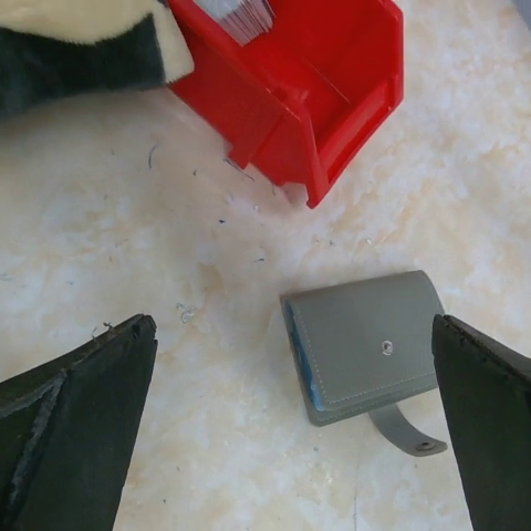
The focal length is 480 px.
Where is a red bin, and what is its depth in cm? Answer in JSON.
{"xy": [328, 85], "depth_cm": 35.9}
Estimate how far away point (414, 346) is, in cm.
29.9
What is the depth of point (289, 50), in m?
0.35
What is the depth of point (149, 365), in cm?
14.4
